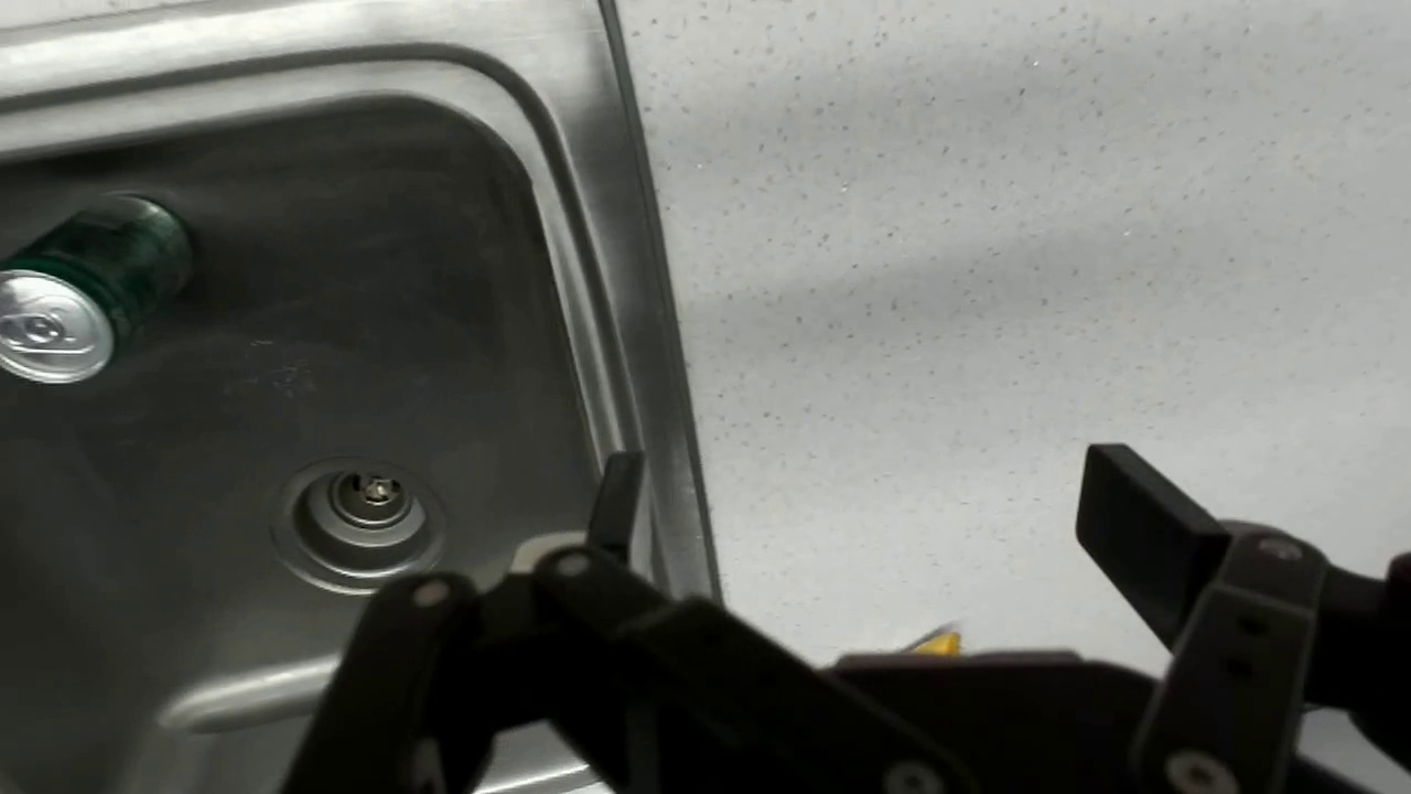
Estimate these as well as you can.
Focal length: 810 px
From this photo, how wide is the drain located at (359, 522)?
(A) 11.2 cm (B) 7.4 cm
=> A
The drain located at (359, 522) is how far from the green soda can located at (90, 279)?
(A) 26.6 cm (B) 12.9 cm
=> A
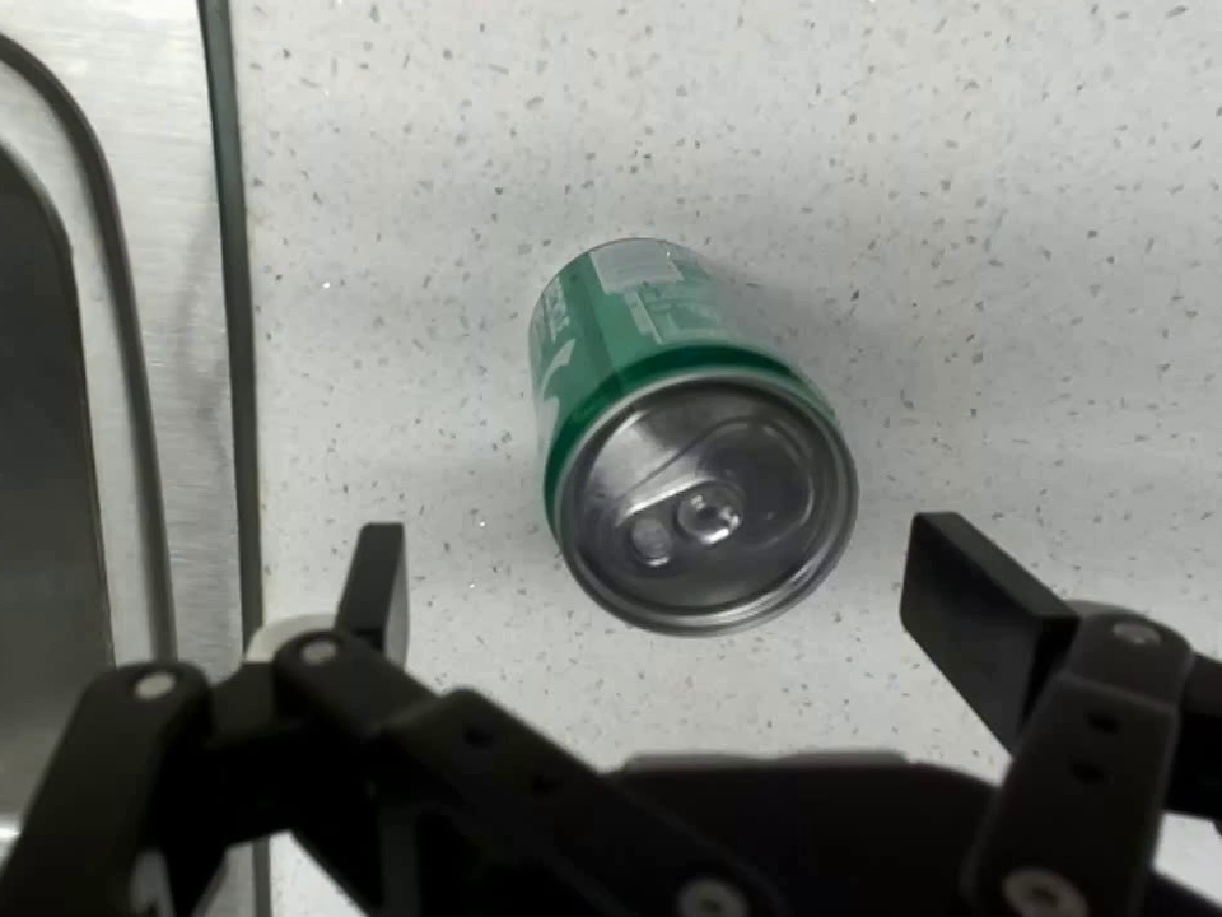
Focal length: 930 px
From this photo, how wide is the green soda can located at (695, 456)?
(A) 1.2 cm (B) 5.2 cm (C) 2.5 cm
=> B
